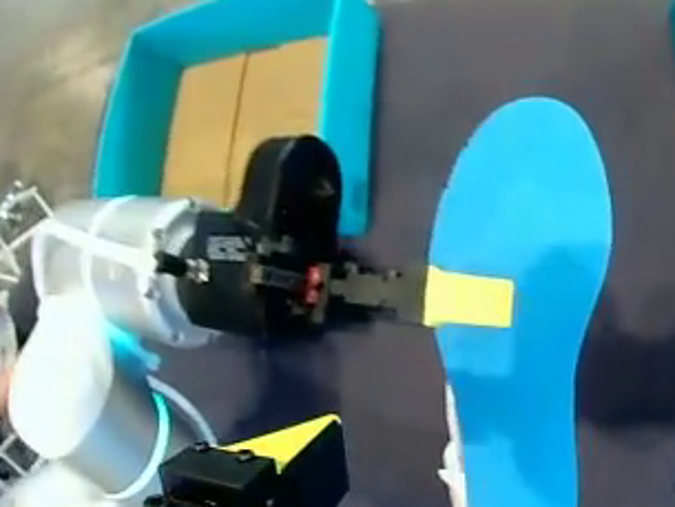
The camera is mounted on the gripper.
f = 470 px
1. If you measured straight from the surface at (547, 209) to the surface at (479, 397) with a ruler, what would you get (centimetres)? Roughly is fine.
approx. 10 cm
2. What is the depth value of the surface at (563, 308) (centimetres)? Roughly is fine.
approx. 20 cm
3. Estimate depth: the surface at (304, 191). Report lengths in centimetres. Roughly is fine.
approx. 25 cm
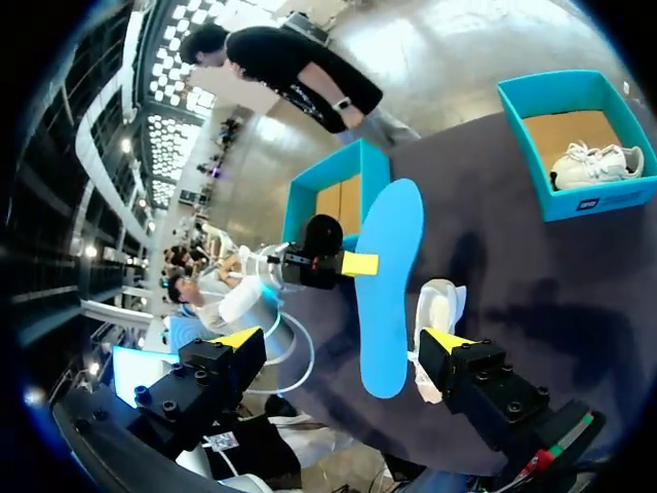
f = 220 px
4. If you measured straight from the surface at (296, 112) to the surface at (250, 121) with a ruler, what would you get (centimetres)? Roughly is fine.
approx. 320 cm
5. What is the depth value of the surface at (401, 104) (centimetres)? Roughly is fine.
approx. 166 cm
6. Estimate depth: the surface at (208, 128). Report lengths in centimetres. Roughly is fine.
approx. 515 cm
